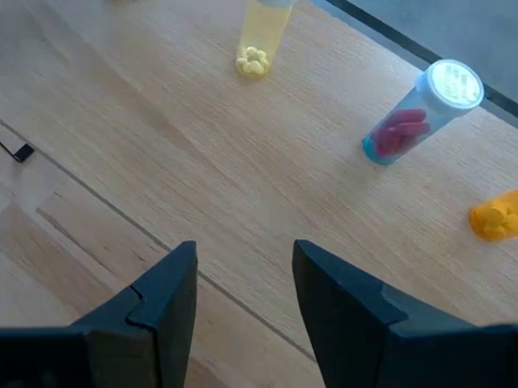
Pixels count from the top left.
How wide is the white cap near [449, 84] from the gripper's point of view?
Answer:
Approximately 2.6 cm.
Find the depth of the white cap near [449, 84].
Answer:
Somewhere near 15.0 cm.
